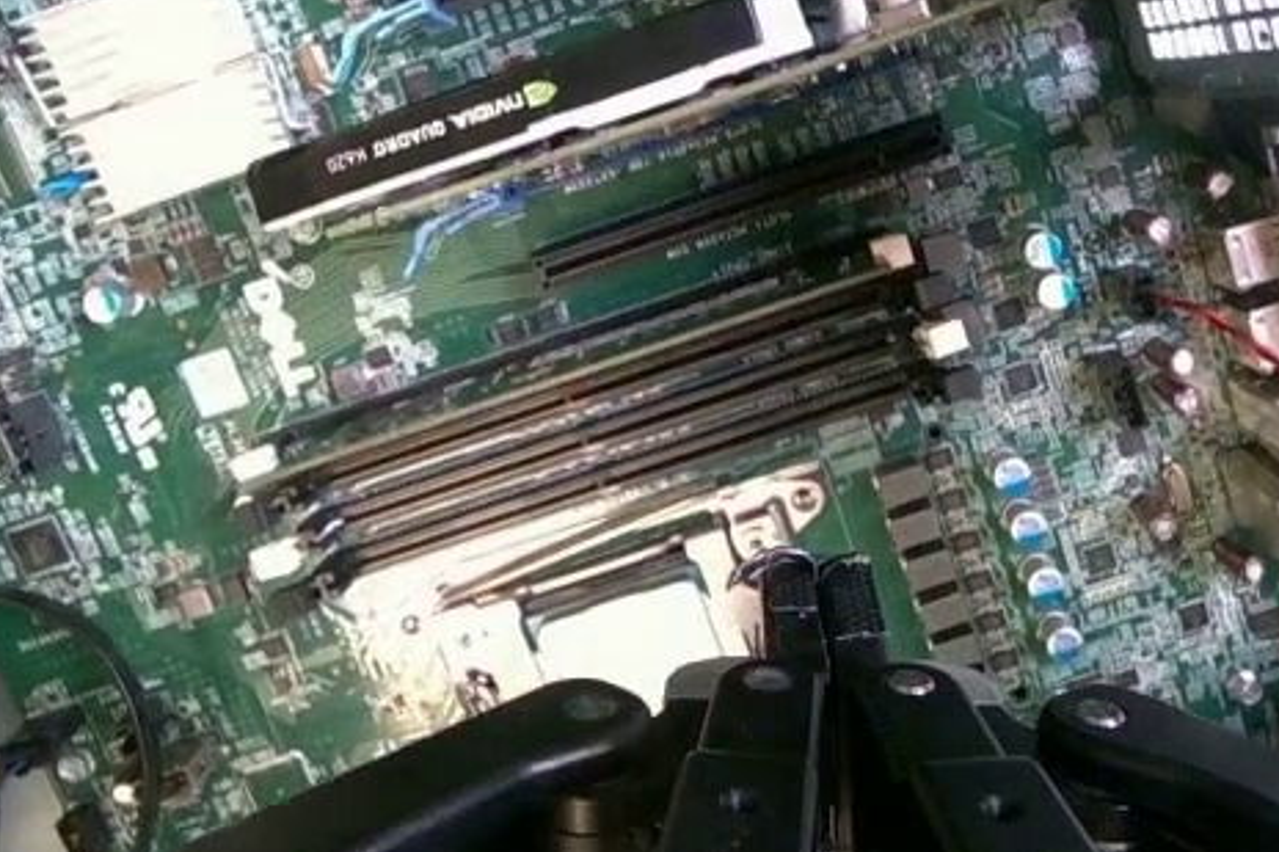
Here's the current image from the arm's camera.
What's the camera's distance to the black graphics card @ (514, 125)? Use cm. 16.0 centimetres.
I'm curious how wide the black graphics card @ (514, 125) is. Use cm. 1.1 centimetres.
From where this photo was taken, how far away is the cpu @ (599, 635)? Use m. 0.239 metres.
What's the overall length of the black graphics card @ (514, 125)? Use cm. 8.7 centimetres.
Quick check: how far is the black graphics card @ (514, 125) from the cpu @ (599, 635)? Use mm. 130 millimetres.
